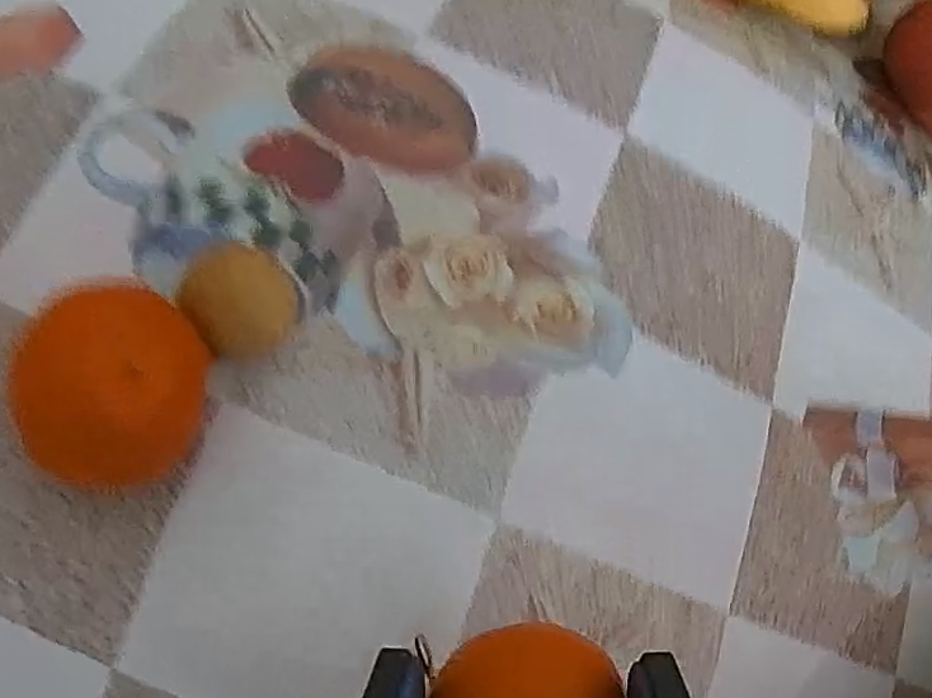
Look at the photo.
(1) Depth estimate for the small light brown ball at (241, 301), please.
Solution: I'd say 14.6 centimetres.
